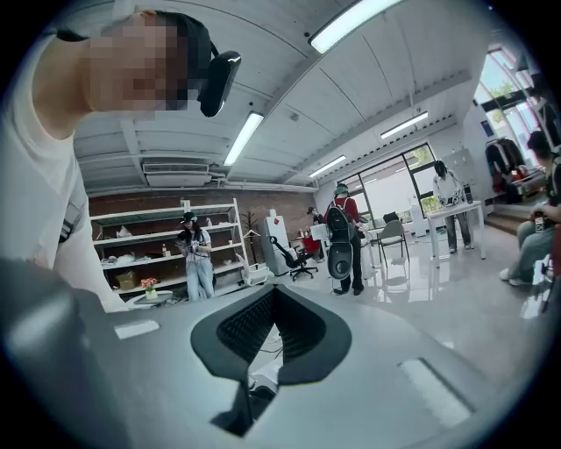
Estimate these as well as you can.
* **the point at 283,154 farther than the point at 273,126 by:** 1.01 metres
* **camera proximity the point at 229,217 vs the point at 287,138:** the point at 287,138
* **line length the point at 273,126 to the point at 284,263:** 2.98 metres
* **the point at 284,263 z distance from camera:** 3.22 metres
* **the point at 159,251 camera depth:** 2.15 metres
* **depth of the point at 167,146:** 1.73 metres
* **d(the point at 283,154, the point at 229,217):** 2.07 metres
